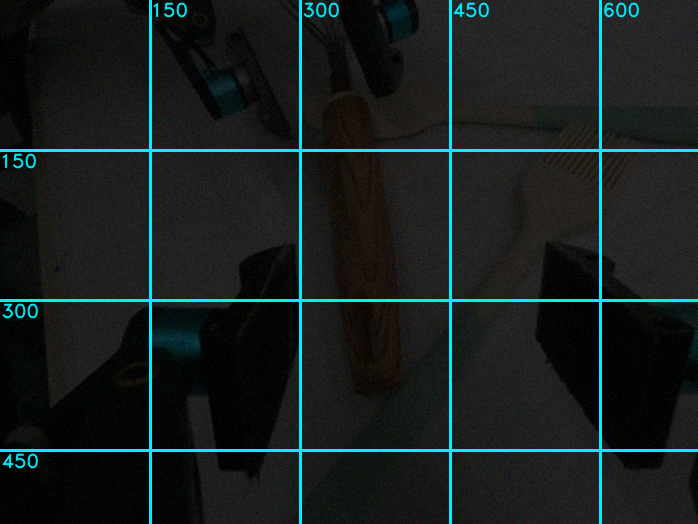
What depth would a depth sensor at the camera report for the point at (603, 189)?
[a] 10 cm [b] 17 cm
[b]
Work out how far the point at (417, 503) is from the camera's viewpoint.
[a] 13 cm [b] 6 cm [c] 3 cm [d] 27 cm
[a]
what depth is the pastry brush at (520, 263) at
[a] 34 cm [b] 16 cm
[b]
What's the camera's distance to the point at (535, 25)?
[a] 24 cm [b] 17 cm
[a]
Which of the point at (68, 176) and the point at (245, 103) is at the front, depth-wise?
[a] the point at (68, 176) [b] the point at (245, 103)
[b]
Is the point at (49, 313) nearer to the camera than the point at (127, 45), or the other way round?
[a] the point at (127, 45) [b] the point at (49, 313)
[b]
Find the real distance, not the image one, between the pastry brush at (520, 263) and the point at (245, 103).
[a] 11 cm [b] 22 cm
[a]
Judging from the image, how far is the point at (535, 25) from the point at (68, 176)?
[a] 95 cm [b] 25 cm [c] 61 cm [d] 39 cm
[b]
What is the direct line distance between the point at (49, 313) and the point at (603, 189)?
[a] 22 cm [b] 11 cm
[a]
